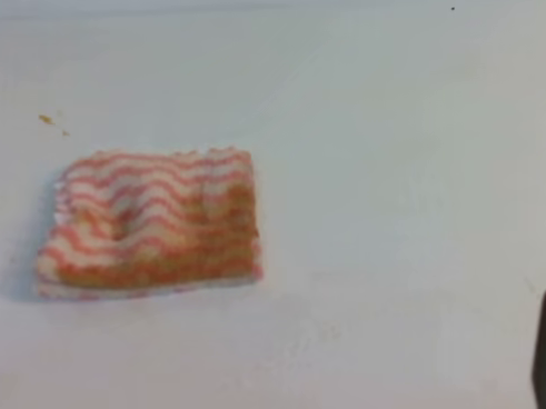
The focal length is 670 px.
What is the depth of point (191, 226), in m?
0.360
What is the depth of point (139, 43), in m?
0.536
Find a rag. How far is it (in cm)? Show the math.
Pixel: (152, 221)
Edges: (51, 226), (256, 216)
Size in pixels = √((256 - 51)² + (226 - 216)²) = 205 px
Physical size ≈ 10.5 cm
Distance from the camera = focal length · physical size / size in pixels = 670 · 10.5 / 205 = 34.3 cm
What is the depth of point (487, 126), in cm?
47.2
